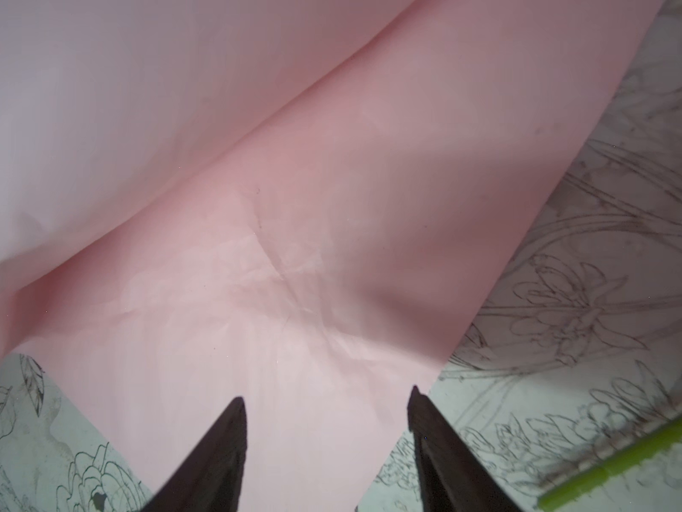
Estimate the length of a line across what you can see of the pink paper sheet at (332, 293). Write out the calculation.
Actual span ~ 33.6 cm
Opposite edges: (118, 450), (613, 89)
Span in the image = sqrt((613 - 118)**2 + (450 - 89)**2) = 613 px
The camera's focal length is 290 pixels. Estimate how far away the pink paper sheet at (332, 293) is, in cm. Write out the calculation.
Distance from the camera = focal length * actual span / span in the image = 290 * 33.6 / 613 = 15.9 cm
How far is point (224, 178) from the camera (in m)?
0.166
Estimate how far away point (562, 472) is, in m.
0.127
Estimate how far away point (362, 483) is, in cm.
15.2
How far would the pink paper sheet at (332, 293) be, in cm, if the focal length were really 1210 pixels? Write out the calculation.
Distance from the camera = focal length * actual span / span in the image = 1210 * 33.6 / 613 = 66.3 cm
